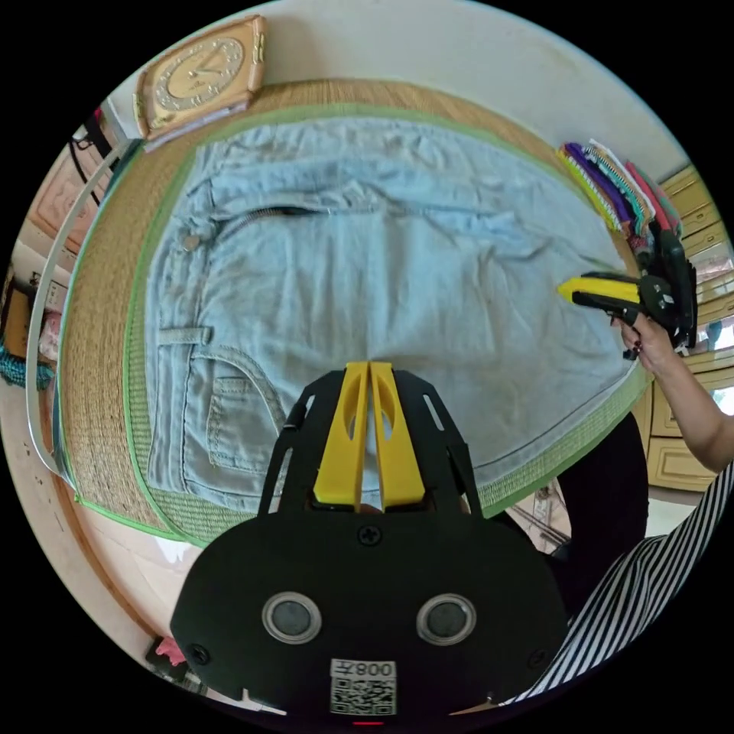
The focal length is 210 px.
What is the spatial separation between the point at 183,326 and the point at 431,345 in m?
0.249

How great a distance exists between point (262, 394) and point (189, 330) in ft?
0.339

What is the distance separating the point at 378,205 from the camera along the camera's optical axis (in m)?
0.192

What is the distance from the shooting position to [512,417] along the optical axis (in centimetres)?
20.0

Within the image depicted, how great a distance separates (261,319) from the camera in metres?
0.176

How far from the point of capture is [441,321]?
19.8 cm

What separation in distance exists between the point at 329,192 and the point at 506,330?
24.7 centimetres

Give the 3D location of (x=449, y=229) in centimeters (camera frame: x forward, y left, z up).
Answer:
(20.8, -9.0, 16.6)

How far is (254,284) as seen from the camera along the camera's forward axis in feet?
0.590

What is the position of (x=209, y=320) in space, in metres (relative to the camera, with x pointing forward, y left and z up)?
(0.169, 0.158, 0.050)

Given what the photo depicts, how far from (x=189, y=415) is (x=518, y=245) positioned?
42.9cm

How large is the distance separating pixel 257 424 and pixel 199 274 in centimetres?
17.4

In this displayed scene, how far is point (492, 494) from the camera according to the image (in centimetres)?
19.1

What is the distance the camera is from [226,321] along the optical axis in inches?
6.73

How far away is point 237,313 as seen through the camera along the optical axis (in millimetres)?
173

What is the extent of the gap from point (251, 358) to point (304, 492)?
0.148 meters

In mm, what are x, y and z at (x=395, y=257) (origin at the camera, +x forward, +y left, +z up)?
(198, -24, 117)

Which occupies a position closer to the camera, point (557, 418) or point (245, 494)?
point (245, 494)

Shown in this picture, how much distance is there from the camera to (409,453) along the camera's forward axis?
0.241 ft
